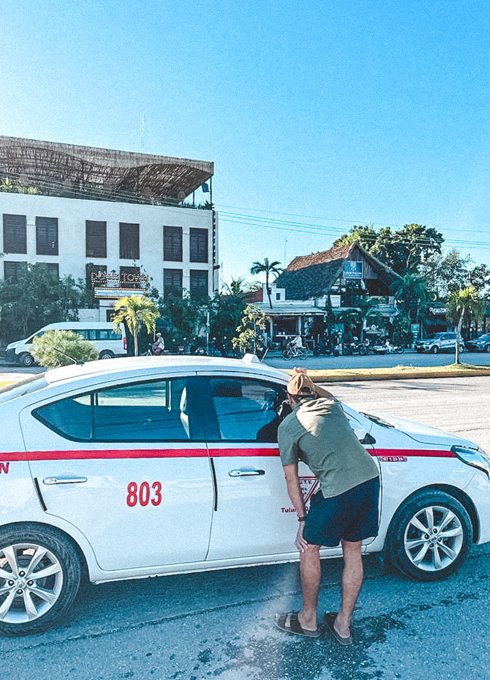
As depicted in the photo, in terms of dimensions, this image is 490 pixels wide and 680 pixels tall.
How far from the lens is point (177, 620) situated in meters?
3.25

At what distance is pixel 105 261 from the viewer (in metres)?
35.7

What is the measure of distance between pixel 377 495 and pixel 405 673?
0.89m

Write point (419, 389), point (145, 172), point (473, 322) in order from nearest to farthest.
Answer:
point (419, 389)
point (473, 322)
point (145, 172)

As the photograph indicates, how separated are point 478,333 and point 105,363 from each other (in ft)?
159

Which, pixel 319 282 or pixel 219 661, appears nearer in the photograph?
pixel 219 661

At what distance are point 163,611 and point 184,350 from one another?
1062 inches

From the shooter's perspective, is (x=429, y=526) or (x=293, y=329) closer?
(x=429, y=526)

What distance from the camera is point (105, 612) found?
3354 millimetres

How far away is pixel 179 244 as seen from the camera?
1465 inches

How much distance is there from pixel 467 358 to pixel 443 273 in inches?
994

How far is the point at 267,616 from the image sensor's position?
3291 millimetres

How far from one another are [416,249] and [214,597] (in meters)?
53.3

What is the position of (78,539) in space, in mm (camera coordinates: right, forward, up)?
(-960, 3061, -1149)

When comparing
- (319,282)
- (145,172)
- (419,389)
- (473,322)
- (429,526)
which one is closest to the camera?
(429,526)

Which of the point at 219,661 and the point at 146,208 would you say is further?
the point at 146,208

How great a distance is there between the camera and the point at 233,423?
3475 mm

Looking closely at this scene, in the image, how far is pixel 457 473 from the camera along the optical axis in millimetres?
3725

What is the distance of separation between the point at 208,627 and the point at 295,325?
124 feet

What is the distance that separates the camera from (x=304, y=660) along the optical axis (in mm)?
2848

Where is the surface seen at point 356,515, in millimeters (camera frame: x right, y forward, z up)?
(612, 2928, -964)

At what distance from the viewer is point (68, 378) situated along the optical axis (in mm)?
3385

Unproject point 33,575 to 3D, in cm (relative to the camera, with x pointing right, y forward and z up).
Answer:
(-121, 304, -135)
